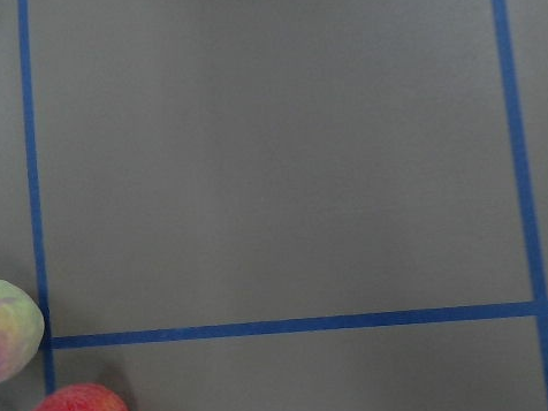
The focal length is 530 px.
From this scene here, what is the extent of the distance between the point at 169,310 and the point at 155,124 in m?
0.153

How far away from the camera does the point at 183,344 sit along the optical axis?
42.7 centimetres

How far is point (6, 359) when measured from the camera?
0.409 m

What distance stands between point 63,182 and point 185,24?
170mm

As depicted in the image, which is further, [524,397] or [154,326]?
[154,326]

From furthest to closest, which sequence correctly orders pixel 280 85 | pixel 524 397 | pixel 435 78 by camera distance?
pixel 280 85, pixel 435 78, pixel 524 397

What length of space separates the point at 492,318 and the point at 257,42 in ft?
0.909

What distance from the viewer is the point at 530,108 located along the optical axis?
36.9cm

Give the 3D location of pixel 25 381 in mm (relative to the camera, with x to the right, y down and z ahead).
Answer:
(-212, 151, 463)

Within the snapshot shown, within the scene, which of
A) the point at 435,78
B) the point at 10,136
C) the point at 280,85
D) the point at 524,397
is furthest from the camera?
the point at 10,136

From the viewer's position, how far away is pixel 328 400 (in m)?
0.392

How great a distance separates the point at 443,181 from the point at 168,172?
0.718 ft

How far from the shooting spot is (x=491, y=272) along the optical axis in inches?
14.44

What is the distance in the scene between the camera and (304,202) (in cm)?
40.9

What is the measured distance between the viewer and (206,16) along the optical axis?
445 millimetres

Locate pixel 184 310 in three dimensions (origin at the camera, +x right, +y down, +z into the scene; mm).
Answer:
(-71, 84, 429)

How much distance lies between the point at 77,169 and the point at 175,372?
0.191 m

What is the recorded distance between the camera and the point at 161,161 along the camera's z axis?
1.461 ft

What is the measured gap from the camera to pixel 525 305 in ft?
1.177

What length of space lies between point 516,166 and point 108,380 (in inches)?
14.19

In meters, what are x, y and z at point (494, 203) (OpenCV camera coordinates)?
(0.157, -0.002, 0.370)

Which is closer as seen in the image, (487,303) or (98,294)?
(487,303)

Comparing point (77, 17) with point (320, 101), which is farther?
point (77, 17)
